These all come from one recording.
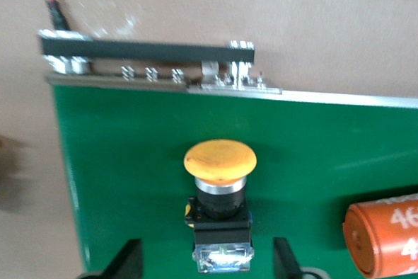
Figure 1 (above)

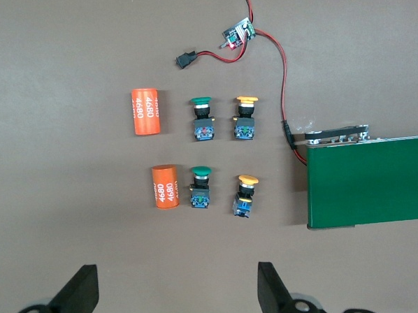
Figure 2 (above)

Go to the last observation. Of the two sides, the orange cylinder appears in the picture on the left.
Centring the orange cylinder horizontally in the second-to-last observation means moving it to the left.
